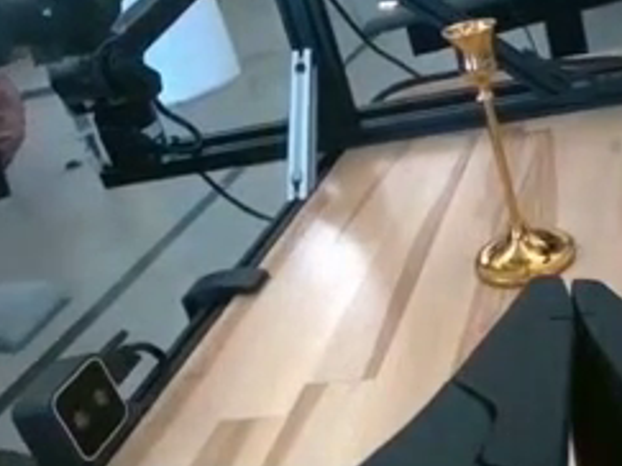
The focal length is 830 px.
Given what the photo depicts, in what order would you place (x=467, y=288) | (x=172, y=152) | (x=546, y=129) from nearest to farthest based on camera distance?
(x=467, y=288) → (x=546, y=129) → (x=172, y=152)

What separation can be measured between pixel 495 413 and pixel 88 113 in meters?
0.911

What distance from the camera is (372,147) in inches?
32.37

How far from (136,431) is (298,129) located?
351 millimetres

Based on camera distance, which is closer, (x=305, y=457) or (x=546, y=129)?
(x=305, y=457)

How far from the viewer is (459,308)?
512 mm

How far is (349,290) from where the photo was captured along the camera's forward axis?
580 millimetres

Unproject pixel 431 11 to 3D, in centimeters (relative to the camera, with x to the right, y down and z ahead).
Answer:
(11.0, -20.3, 75.0)

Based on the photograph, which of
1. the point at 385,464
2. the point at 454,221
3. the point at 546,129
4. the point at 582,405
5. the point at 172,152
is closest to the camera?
the point at 385,464

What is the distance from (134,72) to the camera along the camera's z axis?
2.985 ft

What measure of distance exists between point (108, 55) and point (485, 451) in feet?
2.851

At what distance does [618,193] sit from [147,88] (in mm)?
541

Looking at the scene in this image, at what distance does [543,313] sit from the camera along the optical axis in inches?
3.47

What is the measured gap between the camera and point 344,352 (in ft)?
1.682

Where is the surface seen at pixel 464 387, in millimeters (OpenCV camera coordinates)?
(14, 14, 73)

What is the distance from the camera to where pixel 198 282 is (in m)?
0.654

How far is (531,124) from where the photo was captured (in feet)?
2.445

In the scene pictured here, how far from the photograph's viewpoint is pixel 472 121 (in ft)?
2.573

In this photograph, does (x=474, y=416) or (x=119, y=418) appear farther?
(x=119, y=418)

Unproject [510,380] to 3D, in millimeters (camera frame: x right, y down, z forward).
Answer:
(18, 13, 74)

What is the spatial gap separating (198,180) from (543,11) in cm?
47.6

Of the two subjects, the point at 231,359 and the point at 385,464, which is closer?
the point at 385,464

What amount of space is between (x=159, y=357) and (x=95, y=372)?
8.0 centimetres
